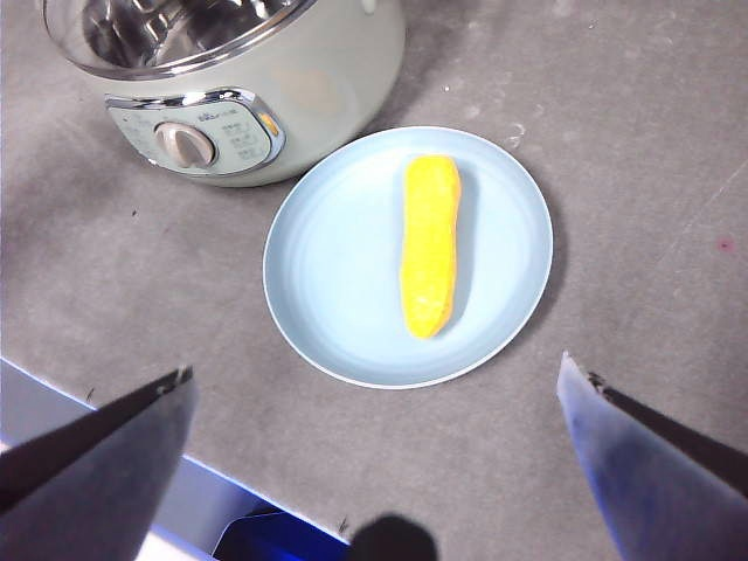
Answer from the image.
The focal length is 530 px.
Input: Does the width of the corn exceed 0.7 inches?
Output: yep
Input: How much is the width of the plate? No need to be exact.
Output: Something like 8 inches.
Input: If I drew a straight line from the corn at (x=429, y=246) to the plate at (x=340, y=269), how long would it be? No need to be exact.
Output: That's roughly 3 inches.
